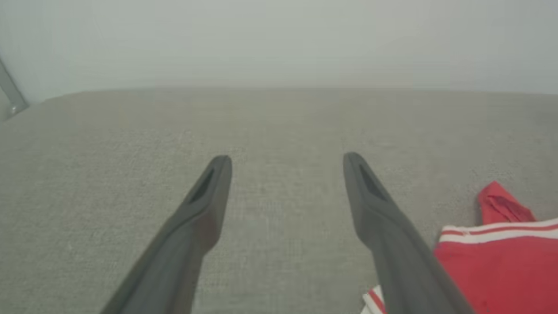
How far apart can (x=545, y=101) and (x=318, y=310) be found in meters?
0.47

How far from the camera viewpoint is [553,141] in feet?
1.00

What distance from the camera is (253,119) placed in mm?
340

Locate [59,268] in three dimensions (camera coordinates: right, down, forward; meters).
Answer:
(-0.154, 0.078, 0.208)

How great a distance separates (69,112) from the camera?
14.72 inches

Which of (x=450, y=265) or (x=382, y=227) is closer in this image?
(x=382, y=227)

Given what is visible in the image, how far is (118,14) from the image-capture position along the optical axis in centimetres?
50.1

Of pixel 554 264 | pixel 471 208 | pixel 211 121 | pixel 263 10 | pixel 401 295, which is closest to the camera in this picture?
pixel 401 295

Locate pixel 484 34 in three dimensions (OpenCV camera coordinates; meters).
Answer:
(0.407, -0.243, 0.510)

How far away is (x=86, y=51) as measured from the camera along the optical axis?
1.794 feet

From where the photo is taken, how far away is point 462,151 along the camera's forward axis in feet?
0.95

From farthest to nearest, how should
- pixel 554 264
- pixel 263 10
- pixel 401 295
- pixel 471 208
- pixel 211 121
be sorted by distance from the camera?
pixel 263 10 → pixel 211 121 → pixel 471 208 → pixel 554 264 → pixel 401 295

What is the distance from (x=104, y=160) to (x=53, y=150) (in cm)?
6.7

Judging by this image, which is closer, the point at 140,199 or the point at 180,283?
the point at 180,283

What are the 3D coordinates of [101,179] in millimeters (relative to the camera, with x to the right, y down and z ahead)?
(-163, 21, 271)

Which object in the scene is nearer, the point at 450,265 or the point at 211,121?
the point at 450,265

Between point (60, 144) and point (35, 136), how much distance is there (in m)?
0.05

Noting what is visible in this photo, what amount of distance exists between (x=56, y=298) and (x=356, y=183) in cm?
21.6

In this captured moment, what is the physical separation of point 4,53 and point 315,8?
0.60 meters

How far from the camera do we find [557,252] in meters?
0.18

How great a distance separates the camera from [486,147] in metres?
0.30

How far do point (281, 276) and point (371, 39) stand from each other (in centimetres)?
48.0

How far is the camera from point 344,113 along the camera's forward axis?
34.8cm
